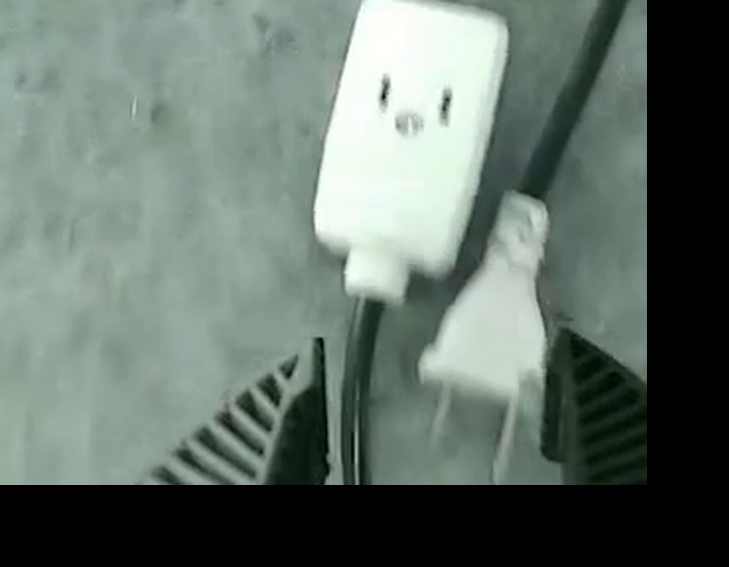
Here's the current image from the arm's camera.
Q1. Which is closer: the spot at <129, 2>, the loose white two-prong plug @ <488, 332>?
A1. The loose white two-prong plug @ <488, 332>.

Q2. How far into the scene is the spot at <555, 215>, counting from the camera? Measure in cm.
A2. 18.0 cm.

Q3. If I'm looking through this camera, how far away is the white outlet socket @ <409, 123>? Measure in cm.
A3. 16.8 cm.

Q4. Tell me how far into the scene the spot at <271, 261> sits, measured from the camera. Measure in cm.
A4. 18.7 cm.

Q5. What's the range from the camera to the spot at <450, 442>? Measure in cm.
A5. 17.5 cm.

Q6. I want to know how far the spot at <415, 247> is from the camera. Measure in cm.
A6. 16.6 cm.

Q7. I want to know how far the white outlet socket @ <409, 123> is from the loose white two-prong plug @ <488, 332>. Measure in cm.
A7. 4.3 cm.

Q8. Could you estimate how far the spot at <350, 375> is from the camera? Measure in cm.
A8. 17.6 cm.

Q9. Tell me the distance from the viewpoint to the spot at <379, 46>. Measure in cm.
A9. 17.1 cm.

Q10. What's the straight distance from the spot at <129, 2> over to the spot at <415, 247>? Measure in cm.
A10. 8.9 cm.

